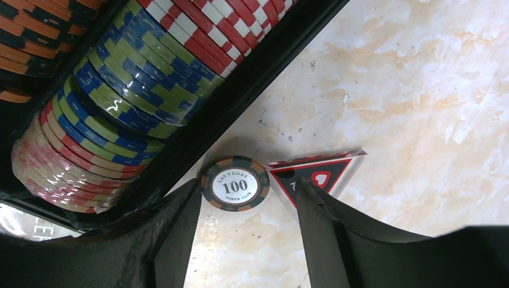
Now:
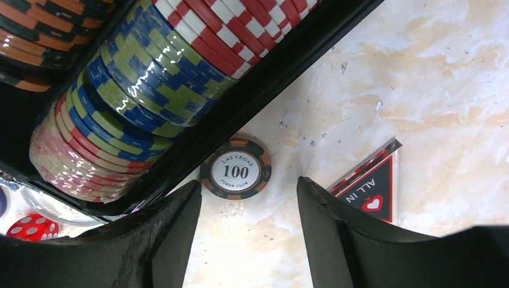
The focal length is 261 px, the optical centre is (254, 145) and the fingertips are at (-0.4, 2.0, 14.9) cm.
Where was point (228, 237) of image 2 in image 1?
[217, 240]
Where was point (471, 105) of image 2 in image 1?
[421, 93]
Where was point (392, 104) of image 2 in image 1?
[357, 96]
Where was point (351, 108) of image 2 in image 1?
[322, 102]
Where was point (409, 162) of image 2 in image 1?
[376, 148]
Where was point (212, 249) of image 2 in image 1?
[202, 255]
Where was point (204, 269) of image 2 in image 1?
[195, 276]
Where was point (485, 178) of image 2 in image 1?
[439, 156]
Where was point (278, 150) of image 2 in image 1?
[259, 147]
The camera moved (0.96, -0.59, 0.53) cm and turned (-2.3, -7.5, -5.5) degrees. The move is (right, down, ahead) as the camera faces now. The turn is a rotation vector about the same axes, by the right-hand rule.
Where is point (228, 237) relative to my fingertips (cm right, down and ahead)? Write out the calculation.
In image 1: (217, 240)
Lens distortion: small
With the camera's turn undone = (217, 240) rotated by (2.3, 7.5, 5.5) degrees = (243, 225)
Shift in x = 243 - 228 = 15 px
Pixels from centre = 243 - 254 = -11 px
Depth = (focal length * move right - pixels from centre * move ahead) / shift = (261 * 0.96 - (-11) * 0.53) / 15 = (250.56 - (-5.83)) / 15 = 256.39 / 15 = 17.1 cm
Right of the camera = (x - centre x) * depth / focal length = (228 - 254) * 17.1 / 261 = -1.7 cm
Down from the camera = (y - centre y) * depth / focal length = (237 - 145) * 17.1 / 261 = 6.0 cm
From the fingertips = (right, down, depth) - fingertips = (-1.7, 6.0, 17.1) - (-0.4, 2.0, 14.9) = (-1.3, 4.0, 2.2) cm
Between the fingers? no
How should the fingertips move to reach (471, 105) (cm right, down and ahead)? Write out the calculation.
In image 1: (421, 93)
Lens distortion: small
With the camera's turn undone = (421, 93) rotated by (2.3, 7.5, 5.5) degrees = (481, 96)
Shift in x = 481 - 471 = 10 px
Pixels from centre = 481 - 254 = 227 px
Depth = (focal length * move right - pixels from centre * move ahead) / shift = (261 * 0.96 - 227 * 0.53) / 10 = (250.56 - 120.31) / 10 = 130.25 / 10 = 13.0 cm
Right of the camera: about 11.0 cm
Down from the camera: about -2.0 cm
From the fingertips = (right, down, depth) - fingertips = (11.0, -2.0, 13.0) - (-0.4, 2.0, 14.9) = (11.4, -4.0, -1.9) cm
Between the fingers? no
